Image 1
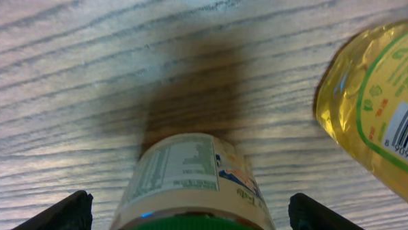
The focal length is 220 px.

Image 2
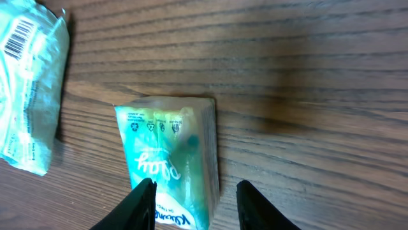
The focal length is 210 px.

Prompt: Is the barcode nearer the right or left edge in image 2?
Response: left

